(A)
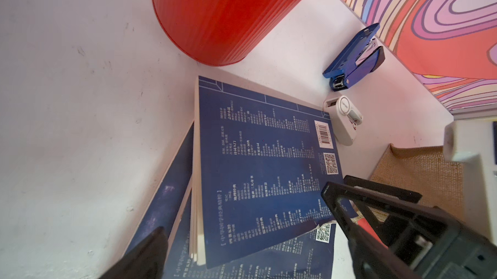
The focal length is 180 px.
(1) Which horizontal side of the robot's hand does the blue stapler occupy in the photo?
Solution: right
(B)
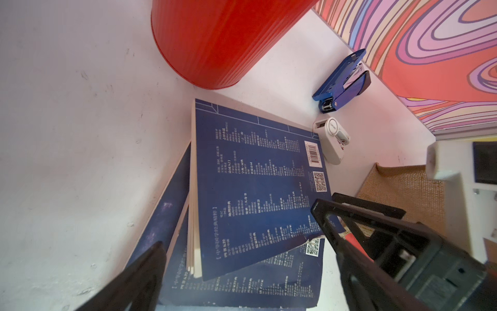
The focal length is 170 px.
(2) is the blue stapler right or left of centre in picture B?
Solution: right
